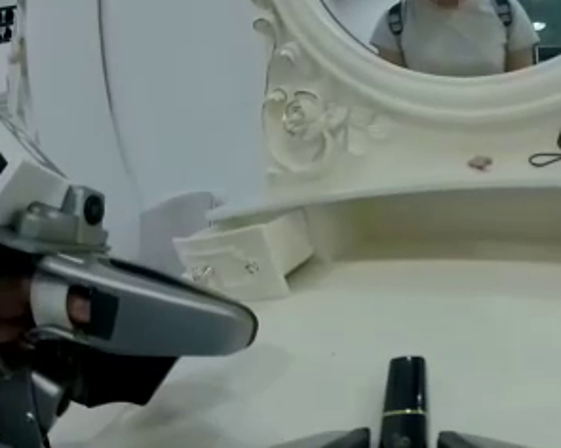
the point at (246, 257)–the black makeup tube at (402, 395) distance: 22 cm
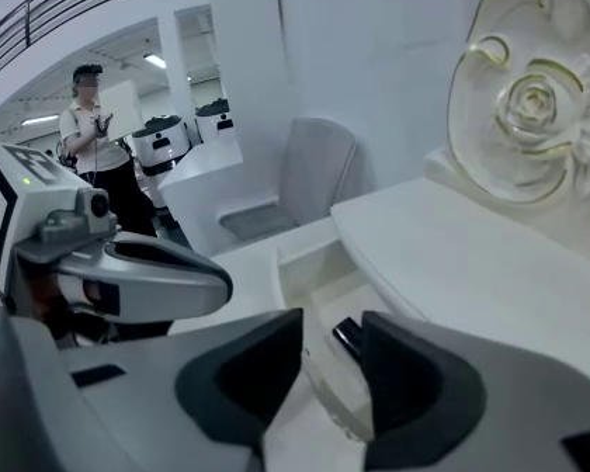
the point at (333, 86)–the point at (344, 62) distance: 8 cm
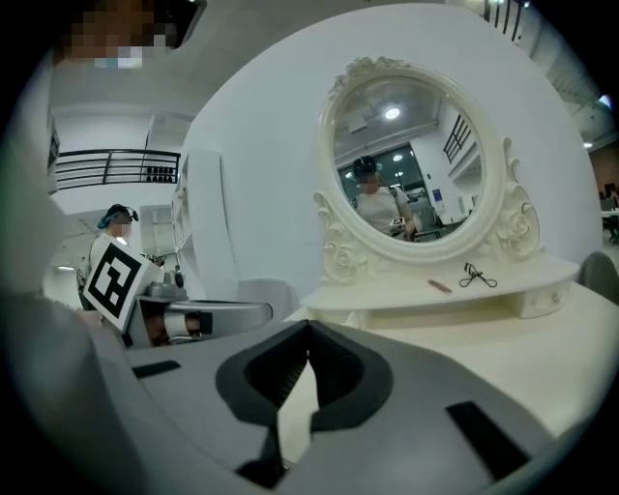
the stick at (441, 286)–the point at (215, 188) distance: 128 cm
